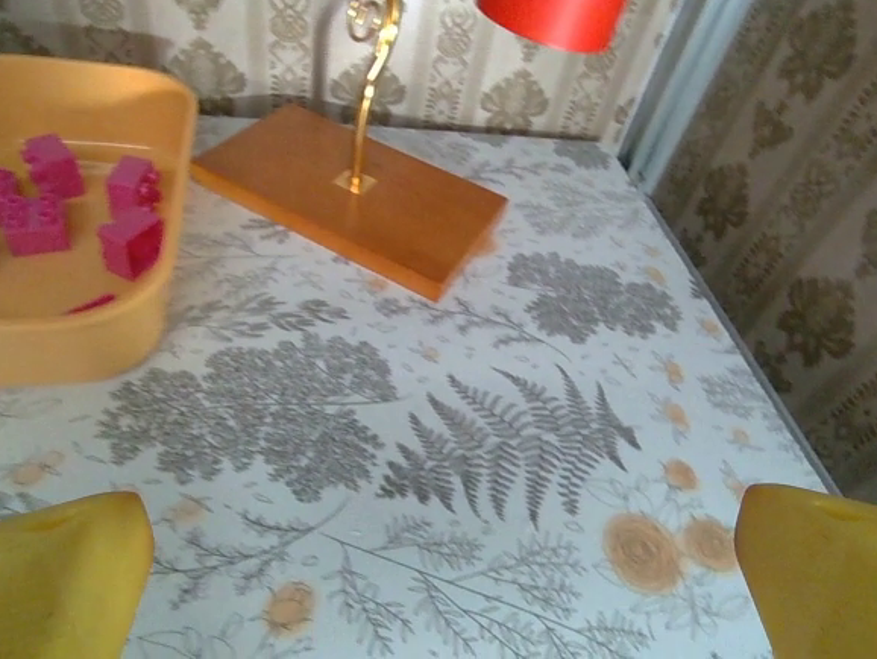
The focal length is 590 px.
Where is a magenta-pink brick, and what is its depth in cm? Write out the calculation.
Pixel: (53, 164)
Edge pixels: (40, 136), (65, 198)
Apparent size = √((65 − 40)² + (198 − 136)²) = 67 px
True size ≈ 4.3 cm
Depth = focal length × true size ÷ apparent size = 590 × 4.3 ÷ 67 = 37.9 cm
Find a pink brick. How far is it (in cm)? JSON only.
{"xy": [35, 230], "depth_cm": 34.9}
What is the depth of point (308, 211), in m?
0.417
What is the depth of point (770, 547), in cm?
8.6
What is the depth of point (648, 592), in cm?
28.6
